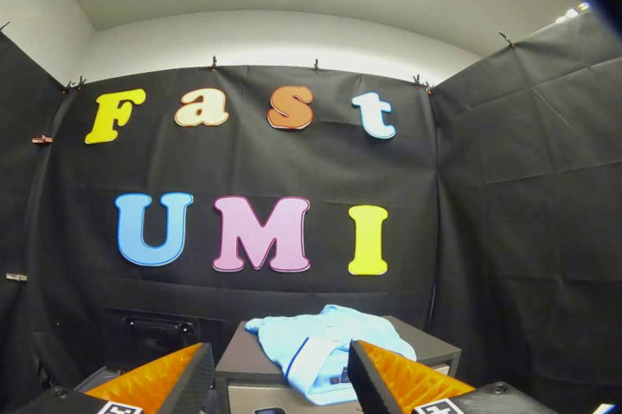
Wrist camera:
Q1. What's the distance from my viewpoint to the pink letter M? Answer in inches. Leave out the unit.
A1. 41.0

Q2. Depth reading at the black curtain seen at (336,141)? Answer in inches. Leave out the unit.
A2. 44.0

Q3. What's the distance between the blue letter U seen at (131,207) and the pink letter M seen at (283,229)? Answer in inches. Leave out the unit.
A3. 23.6

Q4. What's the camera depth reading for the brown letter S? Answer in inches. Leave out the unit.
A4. 44.0

